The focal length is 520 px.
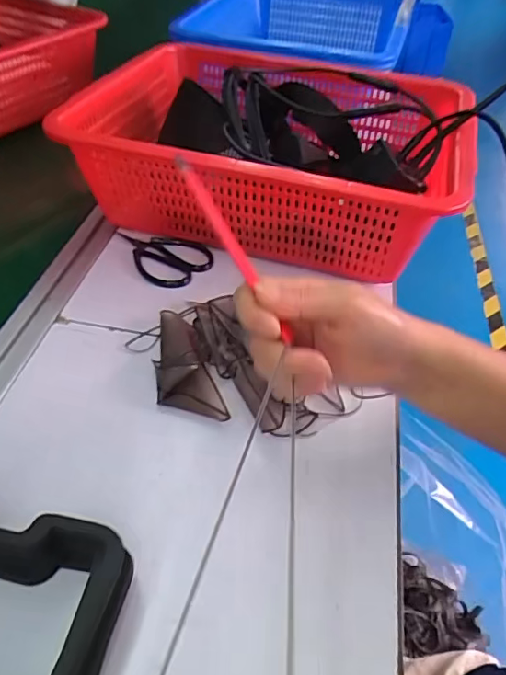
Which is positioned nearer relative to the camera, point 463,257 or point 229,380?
point 229,380

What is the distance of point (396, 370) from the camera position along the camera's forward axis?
1.087ft

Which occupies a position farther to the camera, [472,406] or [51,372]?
[51,372]

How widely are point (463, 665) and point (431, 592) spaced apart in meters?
0.47

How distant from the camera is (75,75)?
0.81 meters

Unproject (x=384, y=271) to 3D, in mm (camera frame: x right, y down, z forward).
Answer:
(125, -63, 496)

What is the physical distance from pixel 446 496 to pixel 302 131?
51.6cm

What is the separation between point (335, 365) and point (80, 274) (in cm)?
30.3

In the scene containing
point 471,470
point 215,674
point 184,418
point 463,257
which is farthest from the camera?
point 463,257

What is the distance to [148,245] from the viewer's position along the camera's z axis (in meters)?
0.55

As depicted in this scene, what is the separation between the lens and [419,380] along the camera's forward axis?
1.111ft

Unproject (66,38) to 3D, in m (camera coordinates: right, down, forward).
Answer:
(-0.262, -0.421, 0.733)

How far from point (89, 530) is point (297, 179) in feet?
0.98

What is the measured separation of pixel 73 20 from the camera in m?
0.79

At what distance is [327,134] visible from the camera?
64.3 cm

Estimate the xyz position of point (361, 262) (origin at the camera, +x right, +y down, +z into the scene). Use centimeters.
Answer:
(10.2, -7.1, 49.4)

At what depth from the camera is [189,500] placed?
0.35 meters

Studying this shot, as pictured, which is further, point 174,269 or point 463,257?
point 463,257

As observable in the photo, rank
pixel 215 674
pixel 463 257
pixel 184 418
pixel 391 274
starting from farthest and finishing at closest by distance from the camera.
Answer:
pixel 463 257, pixel 391 274, pixel 184 418, pixel 215 674

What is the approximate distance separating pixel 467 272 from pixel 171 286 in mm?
1446

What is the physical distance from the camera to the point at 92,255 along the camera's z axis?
539mm

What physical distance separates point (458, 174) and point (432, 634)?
686 mm

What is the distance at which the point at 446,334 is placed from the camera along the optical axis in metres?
0.34
